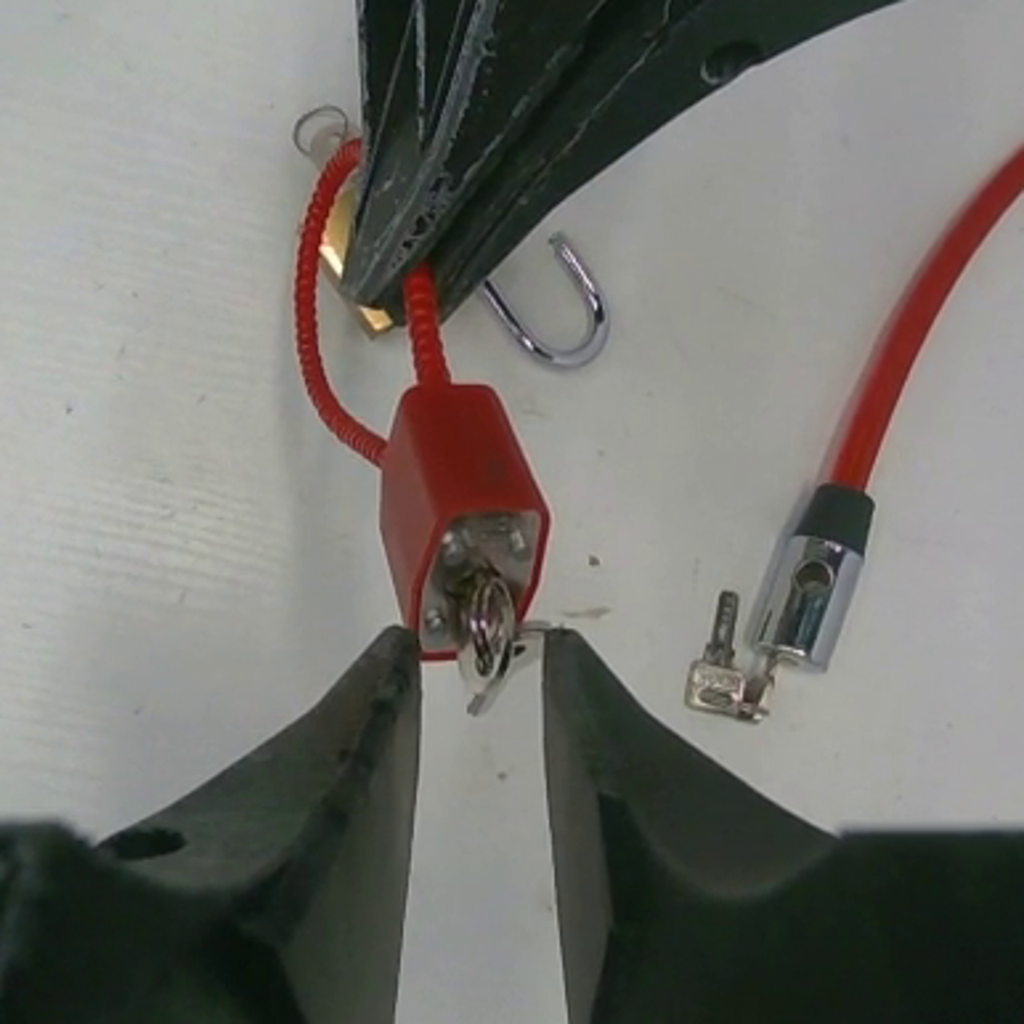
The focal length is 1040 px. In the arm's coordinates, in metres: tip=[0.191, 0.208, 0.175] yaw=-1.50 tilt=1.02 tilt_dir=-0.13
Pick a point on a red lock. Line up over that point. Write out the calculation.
Red lock: at (462, 497)
Where the gripper would land: (482, 652)
Offset right in the image: about -0.004 m
Offset up in the image: about 0.021 m
Image right, in the arm's axes = (cos(yaw), sin(yaw)) = (cos(-1.50), sin(-1.50)) = (0.071, -0.997)
Image up, in the arm's axes = (-sin(yaw), cos(yaw)) = (0.997, 0.071)
Move = offset right * image right + offset up * image up = -0.004 * (0.071, -0.997) + 0.021 * (0.997, 0.071) = (0.021, 0.005) m
Goal = tip + move = (0.191, 0.208) + (0.021, 0.005) = (0.212, 0.213) m
Distance to move = sqrt(0.021^2 + 0.005^2) = 0.022 m
Lined up to begin with (within 0.02 m)? 0.022 >= 0.02, so no
